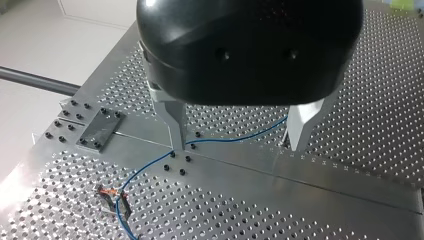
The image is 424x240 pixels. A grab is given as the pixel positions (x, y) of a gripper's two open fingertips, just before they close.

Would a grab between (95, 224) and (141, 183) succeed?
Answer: Yes

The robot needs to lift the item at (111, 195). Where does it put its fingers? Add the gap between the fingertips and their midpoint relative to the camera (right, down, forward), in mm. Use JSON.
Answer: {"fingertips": [[104, 214], [132, 189]], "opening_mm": 42, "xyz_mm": [-114, 86, 360]}

